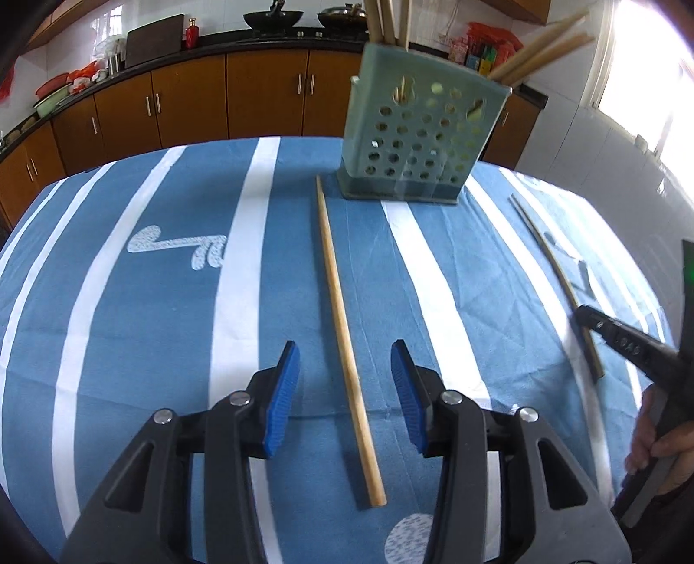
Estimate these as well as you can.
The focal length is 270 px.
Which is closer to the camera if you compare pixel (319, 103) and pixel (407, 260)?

Pixel (407, 260) sits closer.

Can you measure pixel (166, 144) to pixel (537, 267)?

I'd say 154.2 cm.

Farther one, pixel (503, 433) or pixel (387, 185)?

I think pixel (387, 185).

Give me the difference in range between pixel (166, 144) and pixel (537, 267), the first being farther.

78.0 cm behind.

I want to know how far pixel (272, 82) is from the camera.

Close to 94.1 cm.

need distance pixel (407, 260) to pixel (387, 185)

Best guess: 8.2 cm.

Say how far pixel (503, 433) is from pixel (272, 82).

About 136.8 cm apart.

